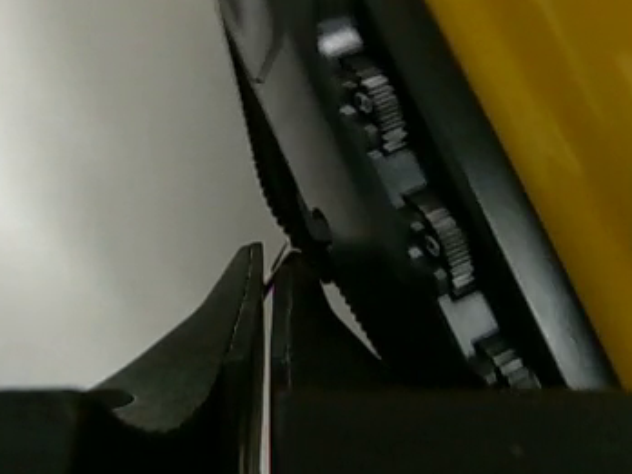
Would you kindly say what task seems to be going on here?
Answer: The gripper seems to be reaching for or pinching the edge of a dark object with a toothed edge.
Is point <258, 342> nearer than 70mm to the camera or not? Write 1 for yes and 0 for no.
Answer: 0
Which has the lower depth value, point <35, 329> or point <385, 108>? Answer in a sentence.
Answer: Looking at point <35, 329> and point <385, 108>, what sits nearer the lens is point <385, 108>.
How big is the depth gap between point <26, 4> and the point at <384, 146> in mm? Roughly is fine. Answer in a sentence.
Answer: Compared with the point at <384, 146>, point <26, 4> is farther from the lens by 138mm.
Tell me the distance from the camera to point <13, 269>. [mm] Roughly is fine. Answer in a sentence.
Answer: From the viewpoint of this photo, point <13, 269> is 227mm away.
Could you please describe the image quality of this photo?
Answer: The photo is somewhat soft and blurry, with the foreground in deep shadow against a paler background.
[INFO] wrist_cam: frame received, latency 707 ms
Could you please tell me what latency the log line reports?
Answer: 707 ms
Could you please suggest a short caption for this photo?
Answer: Gripper jaws beside a dark geared mechanism
